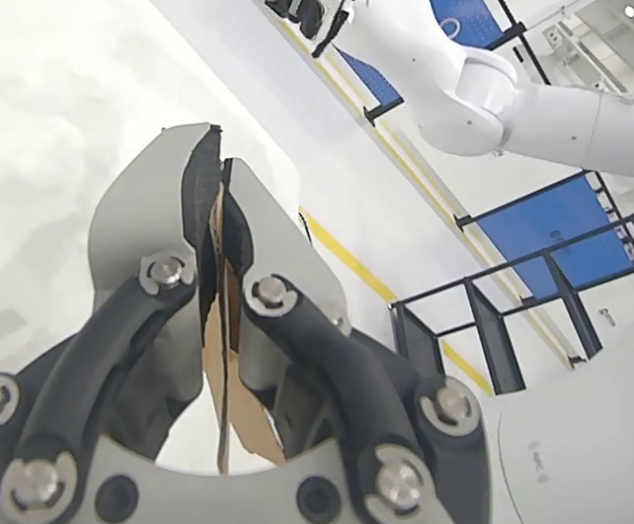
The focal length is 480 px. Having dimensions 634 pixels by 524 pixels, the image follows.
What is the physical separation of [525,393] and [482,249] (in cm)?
364.1

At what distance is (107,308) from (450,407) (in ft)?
0.189

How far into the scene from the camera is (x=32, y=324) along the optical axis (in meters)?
0.319

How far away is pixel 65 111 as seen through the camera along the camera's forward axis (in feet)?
1.318

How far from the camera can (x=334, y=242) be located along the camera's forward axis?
7.560 feet

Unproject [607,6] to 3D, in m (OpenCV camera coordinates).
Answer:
(3.202, -2.754, 5.214)

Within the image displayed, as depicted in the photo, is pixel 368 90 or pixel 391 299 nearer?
pixel 391 299

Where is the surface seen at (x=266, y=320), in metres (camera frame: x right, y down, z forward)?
(-0.009, 0.010, 0.088)

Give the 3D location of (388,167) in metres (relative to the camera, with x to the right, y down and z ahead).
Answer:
(0.513, -0.671, 3.463)

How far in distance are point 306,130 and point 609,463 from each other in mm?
2297

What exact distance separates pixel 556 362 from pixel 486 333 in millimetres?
2404

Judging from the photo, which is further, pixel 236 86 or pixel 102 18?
pixel 236 86

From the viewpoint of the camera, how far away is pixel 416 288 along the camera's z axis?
2927 millimetres

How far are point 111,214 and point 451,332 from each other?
108.17 inches

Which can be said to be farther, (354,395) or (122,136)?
(122,136)

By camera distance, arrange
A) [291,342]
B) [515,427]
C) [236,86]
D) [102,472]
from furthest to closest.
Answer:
[236,86], [515,427], [291,342], [102,472]

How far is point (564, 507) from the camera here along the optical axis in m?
0.513

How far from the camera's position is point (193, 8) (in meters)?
2.049

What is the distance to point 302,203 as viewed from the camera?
86.98 inches

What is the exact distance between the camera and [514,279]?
13.270ft

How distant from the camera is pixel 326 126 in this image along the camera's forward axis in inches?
112.61

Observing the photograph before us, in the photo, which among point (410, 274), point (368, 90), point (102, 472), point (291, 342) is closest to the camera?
point (102, 472)

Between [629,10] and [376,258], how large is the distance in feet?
15.337
